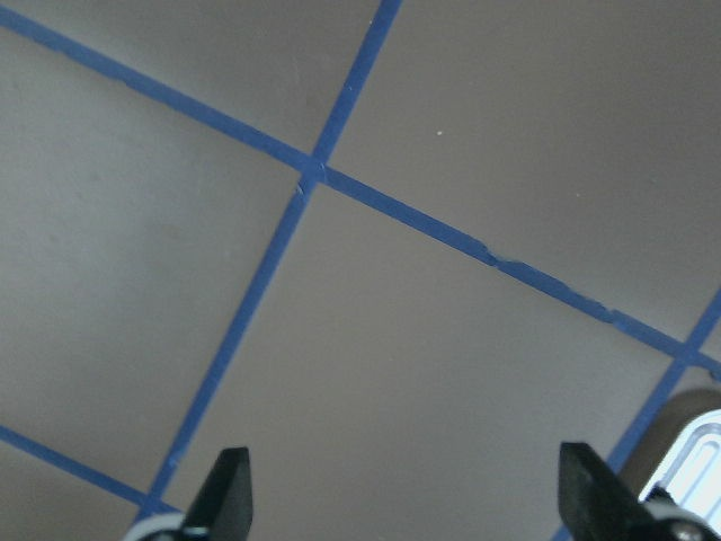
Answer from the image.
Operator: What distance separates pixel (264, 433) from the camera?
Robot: 12.8in.
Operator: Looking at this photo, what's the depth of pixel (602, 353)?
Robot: 12.0in.
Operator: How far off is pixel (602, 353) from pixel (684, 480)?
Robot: 3.8in.
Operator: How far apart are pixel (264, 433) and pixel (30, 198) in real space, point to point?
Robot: 7.7in.
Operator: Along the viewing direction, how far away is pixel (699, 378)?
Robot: 12.0in.
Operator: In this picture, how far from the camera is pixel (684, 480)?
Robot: 12.4in.
